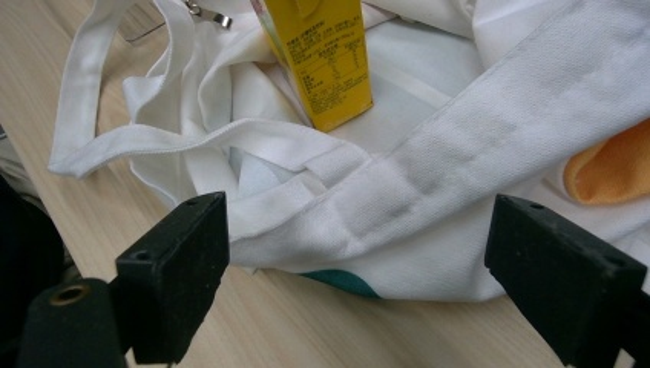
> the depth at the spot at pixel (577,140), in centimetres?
approx. 11.7 cm
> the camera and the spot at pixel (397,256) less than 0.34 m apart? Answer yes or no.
yes
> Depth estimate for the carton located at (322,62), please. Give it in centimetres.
approx. 16.9 cm
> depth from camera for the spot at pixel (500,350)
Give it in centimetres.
approx. 14.6 cm
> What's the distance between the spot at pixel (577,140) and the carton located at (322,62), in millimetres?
approx. 114 mm
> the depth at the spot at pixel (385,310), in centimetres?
approx. 16.1 cm
